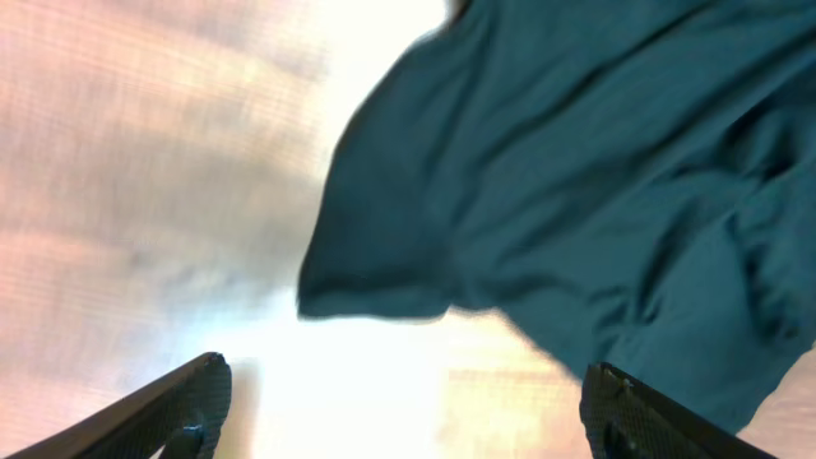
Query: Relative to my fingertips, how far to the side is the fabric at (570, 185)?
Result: 139 millimeters to the right
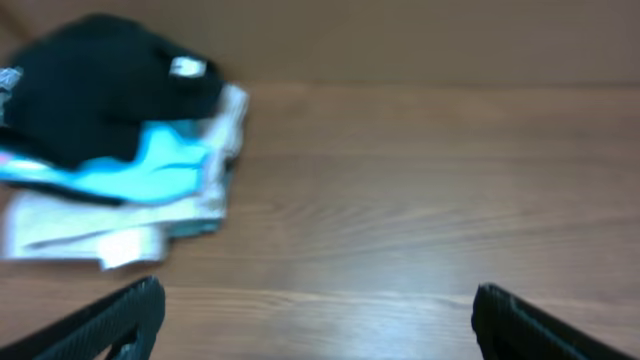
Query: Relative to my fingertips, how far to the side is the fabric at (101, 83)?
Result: 226 millimeters to the left
